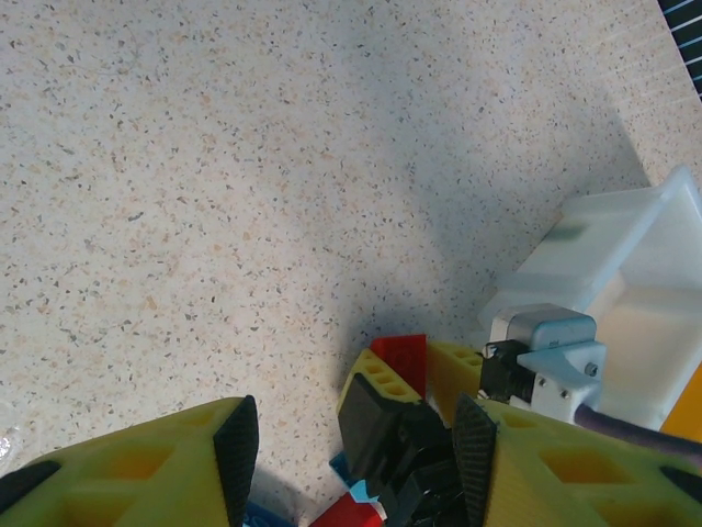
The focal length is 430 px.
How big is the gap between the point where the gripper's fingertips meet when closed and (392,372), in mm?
145

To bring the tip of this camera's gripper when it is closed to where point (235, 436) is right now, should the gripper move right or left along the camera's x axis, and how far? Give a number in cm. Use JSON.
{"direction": "left", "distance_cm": 2.2}

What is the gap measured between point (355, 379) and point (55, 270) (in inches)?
6.21

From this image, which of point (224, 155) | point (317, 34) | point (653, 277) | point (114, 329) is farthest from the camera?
point (653, 277)

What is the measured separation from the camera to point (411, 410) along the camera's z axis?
0.201 meters

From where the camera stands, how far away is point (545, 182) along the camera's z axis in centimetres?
33.8

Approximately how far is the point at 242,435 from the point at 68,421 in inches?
6.90

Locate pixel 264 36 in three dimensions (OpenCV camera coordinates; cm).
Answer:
(-4.9, -13.0, 24.3)

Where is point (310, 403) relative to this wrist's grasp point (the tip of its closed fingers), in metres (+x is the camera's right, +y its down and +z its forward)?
(-0.026, 0.051, 0.166)

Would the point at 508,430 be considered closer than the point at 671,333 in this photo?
Yes

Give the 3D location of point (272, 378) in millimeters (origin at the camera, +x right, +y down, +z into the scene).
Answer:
(-46, 67, 249)

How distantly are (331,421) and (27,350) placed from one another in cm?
16.5

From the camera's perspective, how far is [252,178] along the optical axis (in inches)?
9.52

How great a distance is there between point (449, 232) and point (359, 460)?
161mm

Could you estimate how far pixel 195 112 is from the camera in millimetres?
228

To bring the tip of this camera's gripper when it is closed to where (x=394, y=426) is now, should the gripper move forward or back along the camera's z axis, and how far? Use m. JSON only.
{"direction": "forward", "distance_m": 0.106}

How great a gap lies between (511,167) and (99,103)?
0.891ft

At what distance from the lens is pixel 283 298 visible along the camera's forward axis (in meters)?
0.250

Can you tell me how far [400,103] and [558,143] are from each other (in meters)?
0.150

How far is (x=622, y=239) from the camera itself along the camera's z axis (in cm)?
25.9

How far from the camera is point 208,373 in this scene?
23.3cm

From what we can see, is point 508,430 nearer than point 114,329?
Yes

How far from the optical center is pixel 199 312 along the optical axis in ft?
0.757

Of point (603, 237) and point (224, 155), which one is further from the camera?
point (603, 237)

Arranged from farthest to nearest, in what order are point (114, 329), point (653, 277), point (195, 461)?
point (653, 277) > point (114, 329) > point (195, 461)

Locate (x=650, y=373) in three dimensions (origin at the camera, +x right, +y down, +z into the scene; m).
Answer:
(0.209, 0.077, 0.295)

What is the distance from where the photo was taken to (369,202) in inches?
10.75
